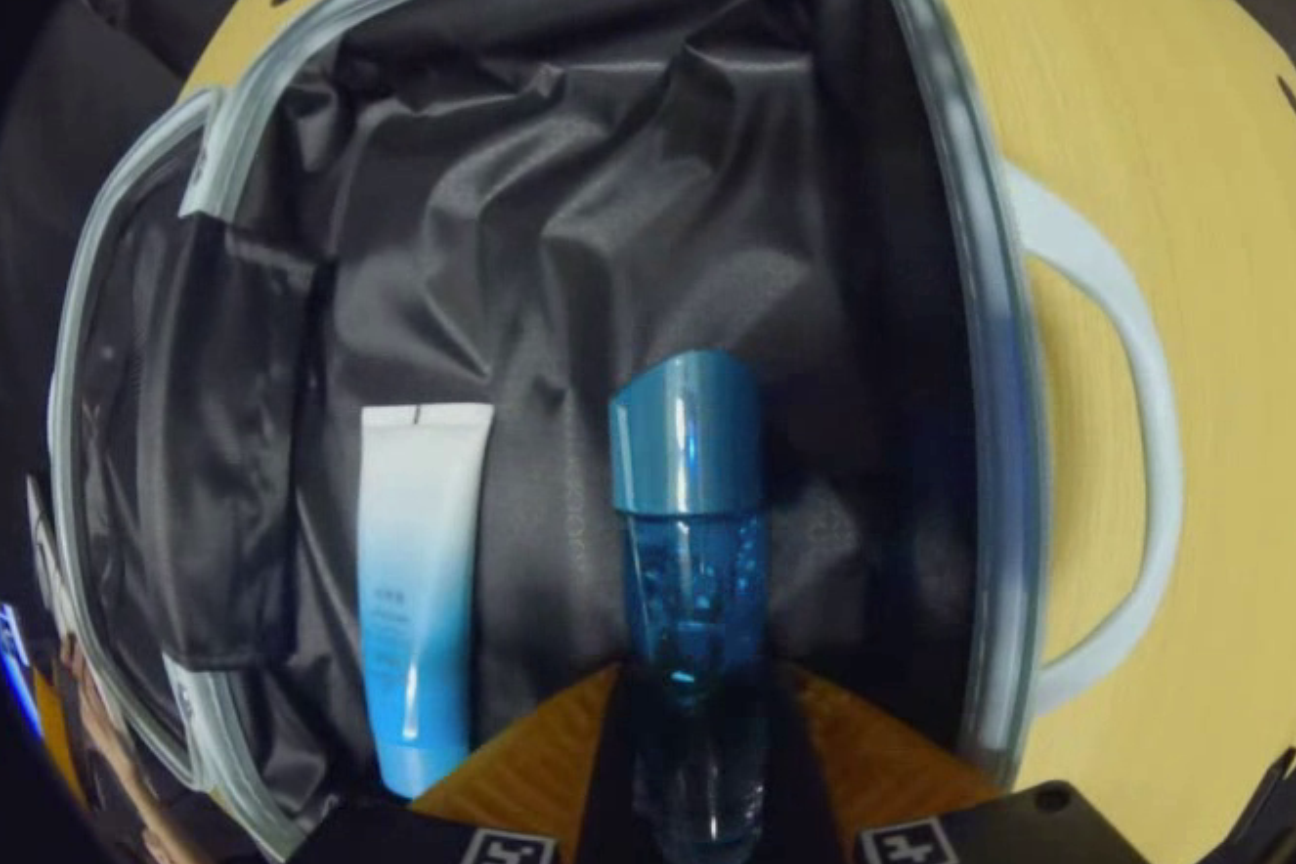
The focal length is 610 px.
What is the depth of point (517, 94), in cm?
18.3
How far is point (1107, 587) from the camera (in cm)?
17.9
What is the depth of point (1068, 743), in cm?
17.5
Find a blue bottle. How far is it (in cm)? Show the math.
Pixel: (689, 411)
Edge pixels: (626, 616), (765, 609)
Span in pixels = sqrt((765 - 626)**2 + (616 - 609)**2) = 139 px
Physical span ~ 3.0 cm
Distance from the camera = focal length * physical span / span in pixels = 610 * 3.0 / 139 = 13.2 cm
